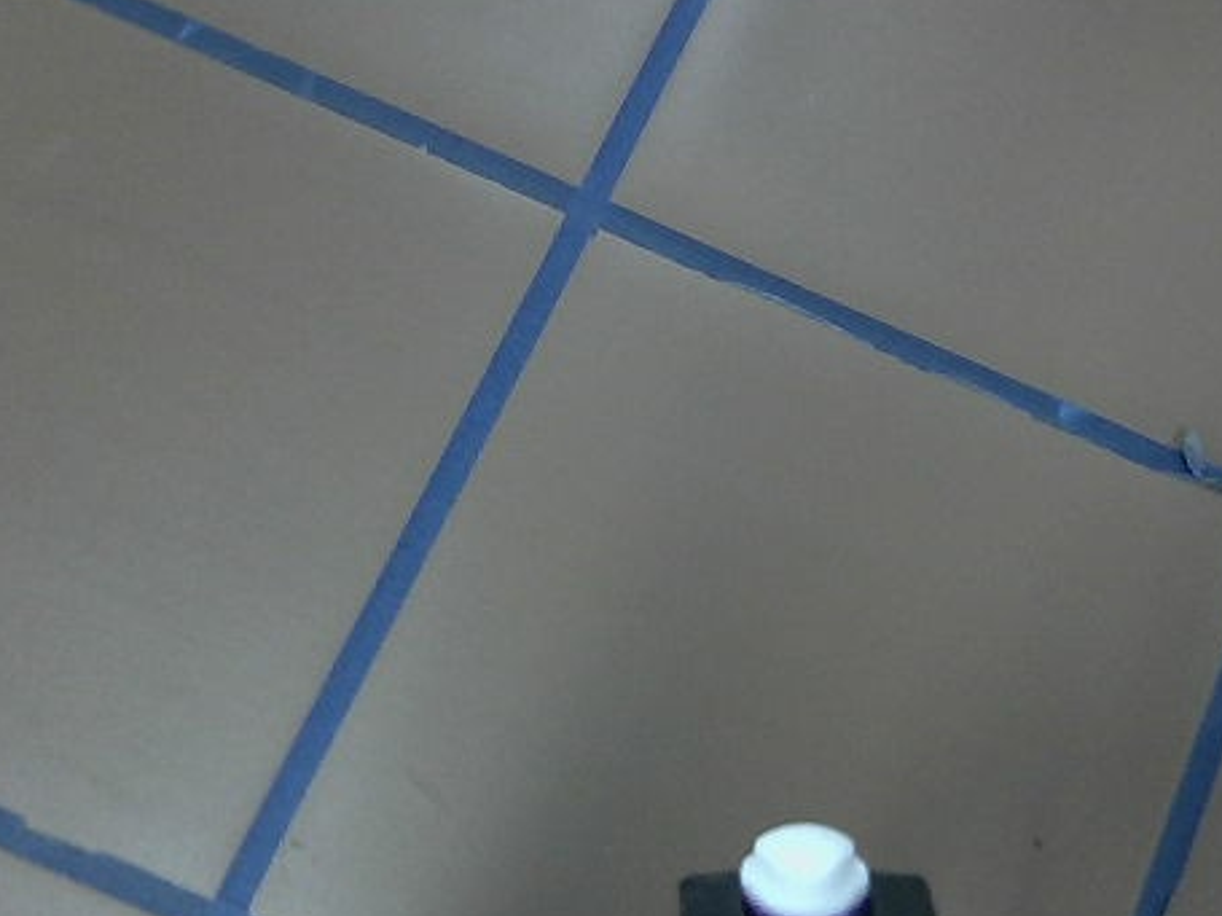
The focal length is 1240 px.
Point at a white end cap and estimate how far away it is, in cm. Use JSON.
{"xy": [801, 877], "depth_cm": 13.9}
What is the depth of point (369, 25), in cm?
40.1
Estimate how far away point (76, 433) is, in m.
0.368
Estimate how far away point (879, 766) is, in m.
0.366
